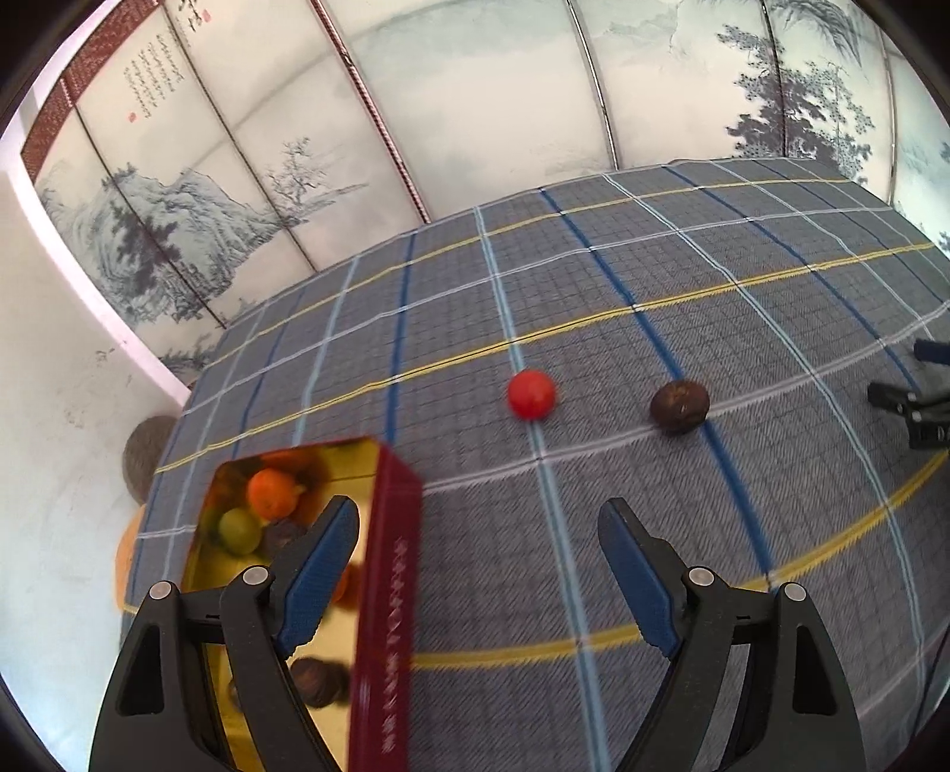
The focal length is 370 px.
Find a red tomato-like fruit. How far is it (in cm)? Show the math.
Pixel: (531, 394)
Edges: (506, 395), (557, 395)
Span in the image = 557 - 506 = 51 px
Actual span ≈ 3.2 cm
Distance = focal length · actual span / span in the image = 370 · 3.2 / 51 = 23.2 cm
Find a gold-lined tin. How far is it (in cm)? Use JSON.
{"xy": [386, 570], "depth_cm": 16.3}
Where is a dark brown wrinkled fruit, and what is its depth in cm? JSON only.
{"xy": [678, 405], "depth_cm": 17.9}
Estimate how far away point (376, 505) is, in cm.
17.6
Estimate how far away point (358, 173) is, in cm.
74.3
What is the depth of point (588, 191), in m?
0.433
